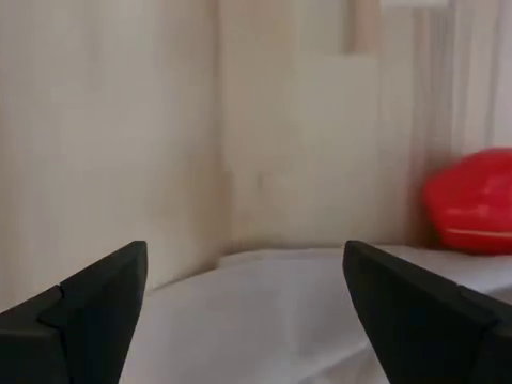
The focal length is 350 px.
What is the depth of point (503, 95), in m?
0.215
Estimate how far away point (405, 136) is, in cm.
21.4
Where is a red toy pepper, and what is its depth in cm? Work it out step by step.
Location: (493, 198)
Endpoints: (493, 149), (493, 254)
Apparent span = 254 − 149 = 105 px
Physical span ≈ 5.8 cm
Depth = focal length × physical span / apparent span = 350 × 5.8 / 105 = 19.3 cm
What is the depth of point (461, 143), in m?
0.217
